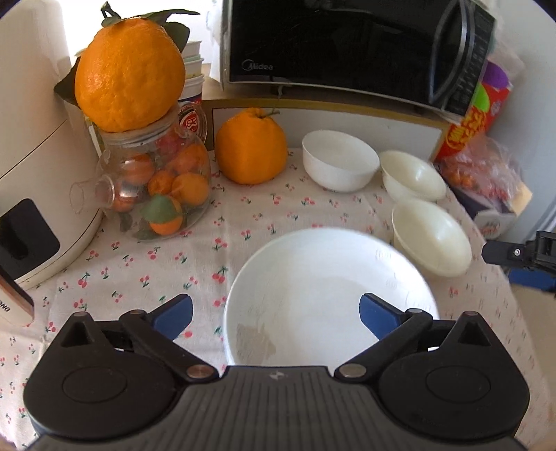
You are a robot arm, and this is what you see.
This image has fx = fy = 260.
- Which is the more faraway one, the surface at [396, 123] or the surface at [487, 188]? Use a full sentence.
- Out of the surface at [396, 123] and the surface at [487, 188], the one further from the camera is the surface at [487, 188].
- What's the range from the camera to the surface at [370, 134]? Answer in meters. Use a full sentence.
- The photo places the surface at [370, 134] at a depth of 0.435 metres.
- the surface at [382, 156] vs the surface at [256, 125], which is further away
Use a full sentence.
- Of the surface at [382, 156] and the surface at [256, 125], the camera is farther from the surface at [382, 156].
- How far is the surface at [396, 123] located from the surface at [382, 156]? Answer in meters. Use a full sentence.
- The estimated distance from the surface at [382, 156] to the surface at [396, 123] is 0.133 metres.
